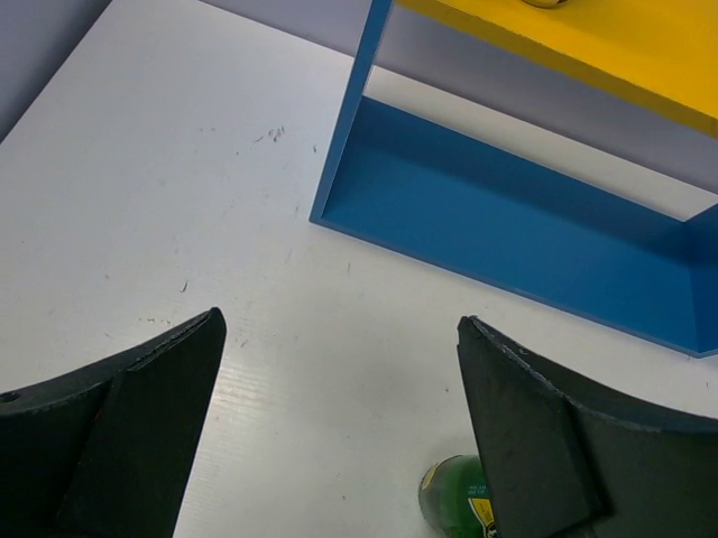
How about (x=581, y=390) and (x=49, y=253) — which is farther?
(x=49, y=253)

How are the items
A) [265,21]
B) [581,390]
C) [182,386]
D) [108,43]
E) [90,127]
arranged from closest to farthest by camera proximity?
[581,390], [182,386], [90,127], [108,43], [265,21]

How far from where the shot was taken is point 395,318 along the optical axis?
0.460m

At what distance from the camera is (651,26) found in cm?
29.1

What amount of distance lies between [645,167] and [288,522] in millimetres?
678

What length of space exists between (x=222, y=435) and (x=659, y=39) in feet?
1.448

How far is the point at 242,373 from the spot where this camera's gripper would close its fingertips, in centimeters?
28.1

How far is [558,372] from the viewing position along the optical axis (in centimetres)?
9.4

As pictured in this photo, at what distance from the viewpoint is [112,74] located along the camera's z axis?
0.496m

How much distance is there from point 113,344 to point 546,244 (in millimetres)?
484

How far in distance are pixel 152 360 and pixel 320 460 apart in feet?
1.066

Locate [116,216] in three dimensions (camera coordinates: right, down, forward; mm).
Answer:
(-239, -54, 431)

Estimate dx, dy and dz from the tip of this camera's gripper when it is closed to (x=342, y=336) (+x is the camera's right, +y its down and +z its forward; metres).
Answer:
(-0.009, 0.047, 0.289)

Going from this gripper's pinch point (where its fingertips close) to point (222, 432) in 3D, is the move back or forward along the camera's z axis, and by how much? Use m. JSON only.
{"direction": "forward", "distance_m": 0.229}

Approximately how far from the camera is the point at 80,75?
48.6 centimetres

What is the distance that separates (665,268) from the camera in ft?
1.874

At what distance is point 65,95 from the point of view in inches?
18.57

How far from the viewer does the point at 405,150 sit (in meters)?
0.544

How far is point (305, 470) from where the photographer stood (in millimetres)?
382

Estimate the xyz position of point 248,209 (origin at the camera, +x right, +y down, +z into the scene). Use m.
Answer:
(-0.116, -0.067, 0.469)

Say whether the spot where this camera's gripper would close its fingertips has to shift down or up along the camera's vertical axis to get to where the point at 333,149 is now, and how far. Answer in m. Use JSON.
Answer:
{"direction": "up", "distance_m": 0.121}

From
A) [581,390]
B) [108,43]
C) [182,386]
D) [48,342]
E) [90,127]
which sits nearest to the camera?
[581,390]

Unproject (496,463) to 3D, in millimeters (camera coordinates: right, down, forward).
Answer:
(35, 48, 108)

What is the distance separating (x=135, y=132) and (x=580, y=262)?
1.773ft

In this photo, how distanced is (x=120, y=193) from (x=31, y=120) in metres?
0.125

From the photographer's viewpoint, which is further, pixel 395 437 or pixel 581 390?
pixel 395 437

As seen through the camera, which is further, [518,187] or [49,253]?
[518,187]
